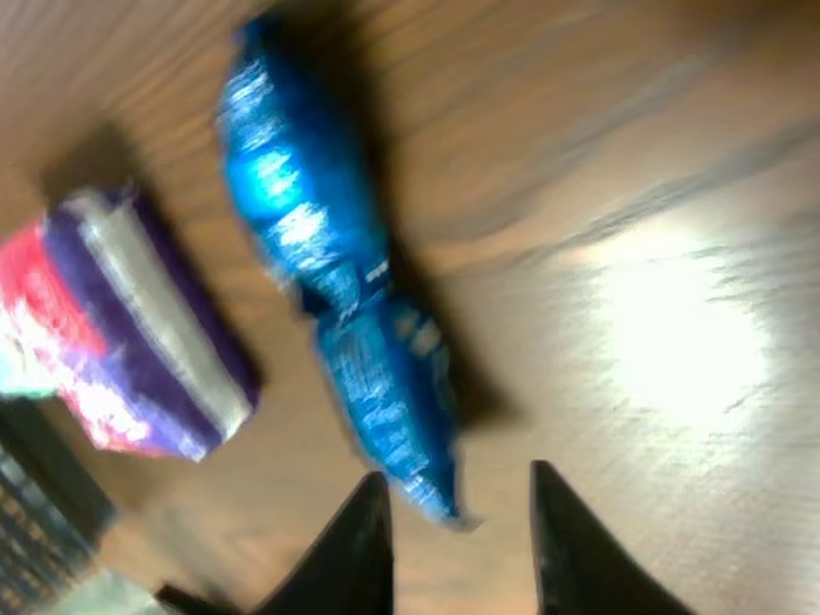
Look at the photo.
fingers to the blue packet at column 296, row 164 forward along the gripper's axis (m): 0.09
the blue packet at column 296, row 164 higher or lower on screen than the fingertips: higher
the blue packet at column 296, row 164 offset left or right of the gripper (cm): left: 4
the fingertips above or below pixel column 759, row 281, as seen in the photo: below
